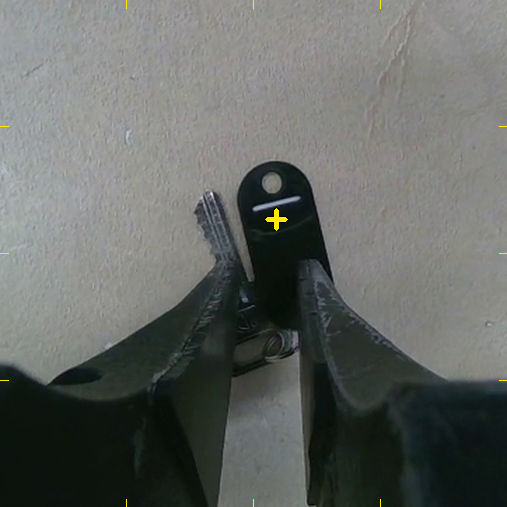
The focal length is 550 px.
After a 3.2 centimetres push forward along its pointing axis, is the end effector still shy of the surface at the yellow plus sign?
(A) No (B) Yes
(A)
